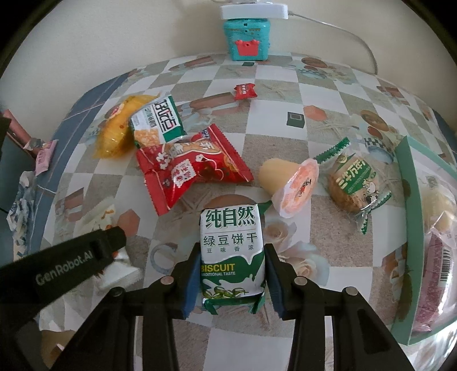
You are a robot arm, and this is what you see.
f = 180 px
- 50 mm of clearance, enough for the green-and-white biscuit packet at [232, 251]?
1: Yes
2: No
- 1
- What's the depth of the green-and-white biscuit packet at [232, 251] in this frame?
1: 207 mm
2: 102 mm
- 2
